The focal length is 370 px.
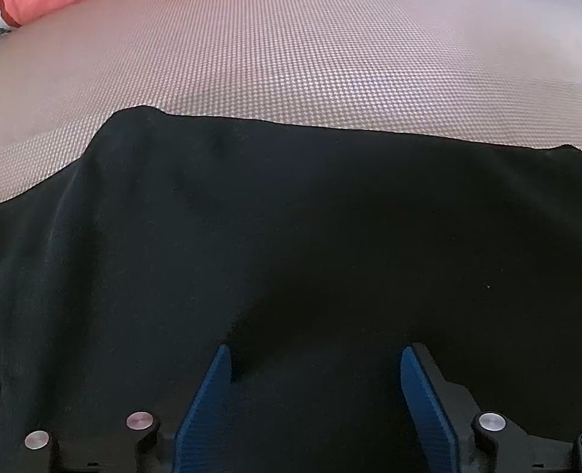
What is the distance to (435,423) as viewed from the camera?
0.074 meters

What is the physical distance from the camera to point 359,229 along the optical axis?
0.140m

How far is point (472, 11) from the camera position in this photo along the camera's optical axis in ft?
0.858

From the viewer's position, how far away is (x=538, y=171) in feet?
0.504

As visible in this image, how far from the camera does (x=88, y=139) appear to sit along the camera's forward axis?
0.188m

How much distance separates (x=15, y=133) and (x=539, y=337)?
328mm

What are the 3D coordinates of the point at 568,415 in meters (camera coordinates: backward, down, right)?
(-0.095, 0.066, 0.102)

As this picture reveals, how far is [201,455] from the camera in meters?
0.076

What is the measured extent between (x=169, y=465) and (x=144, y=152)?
0.130 m

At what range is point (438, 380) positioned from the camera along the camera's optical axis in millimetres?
86

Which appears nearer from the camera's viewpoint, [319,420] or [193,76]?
[319,420]

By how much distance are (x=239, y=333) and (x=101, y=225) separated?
76 mm

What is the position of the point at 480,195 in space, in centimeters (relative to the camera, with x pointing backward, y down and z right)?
(-14.7, -1.9, 8.3)

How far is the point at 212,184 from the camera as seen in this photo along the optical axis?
15.2 cm

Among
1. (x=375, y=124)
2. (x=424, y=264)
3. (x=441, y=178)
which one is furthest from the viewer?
(x=375, y=124)

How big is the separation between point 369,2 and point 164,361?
11.88 inches

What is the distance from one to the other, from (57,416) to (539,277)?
0.647 feet

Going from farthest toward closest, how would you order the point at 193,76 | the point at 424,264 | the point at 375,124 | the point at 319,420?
the point at 193,76 → the point at 375,124 → the point at 424,264 → the point at 319,420

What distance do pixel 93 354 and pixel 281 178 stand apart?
10.3 cm

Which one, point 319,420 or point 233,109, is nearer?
point 319,420

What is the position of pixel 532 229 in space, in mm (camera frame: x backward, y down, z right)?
(-137, -4, 106)

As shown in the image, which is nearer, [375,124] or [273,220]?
[273,220]

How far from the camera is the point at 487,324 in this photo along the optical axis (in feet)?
0.387
